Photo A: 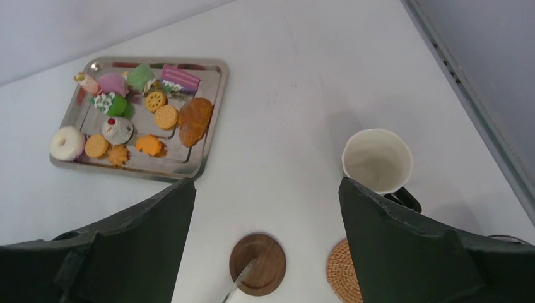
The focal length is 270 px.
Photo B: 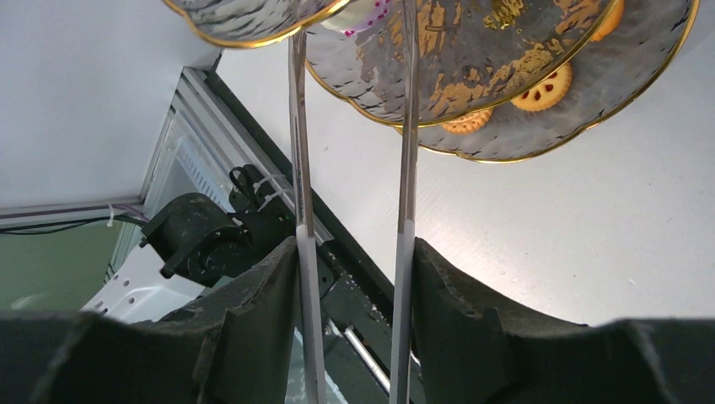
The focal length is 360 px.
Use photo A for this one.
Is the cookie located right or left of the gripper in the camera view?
Left
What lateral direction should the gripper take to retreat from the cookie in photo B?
Left
